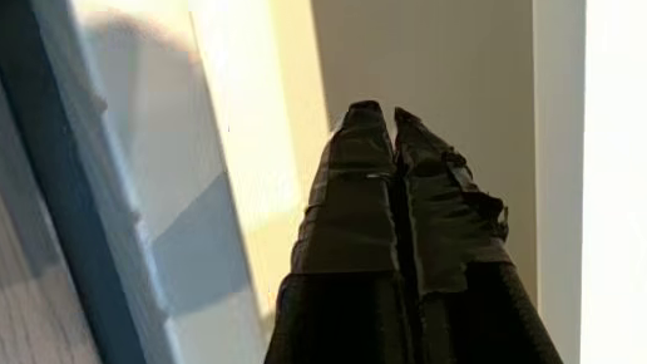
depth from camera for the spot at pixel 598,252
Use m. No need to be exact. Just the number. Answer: 0.19
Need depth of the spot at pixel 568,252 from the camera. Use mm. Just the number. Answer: 186
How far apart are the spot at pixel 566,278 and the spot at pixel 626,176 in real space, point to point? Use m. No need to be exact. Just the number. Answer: 0.03
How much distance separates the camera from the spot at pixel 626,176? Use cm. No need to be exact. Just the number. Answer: 18
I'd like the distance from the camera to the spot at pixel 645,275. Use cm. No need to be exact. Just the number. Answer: 20
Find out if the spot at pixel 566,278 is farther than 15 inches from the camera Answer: no
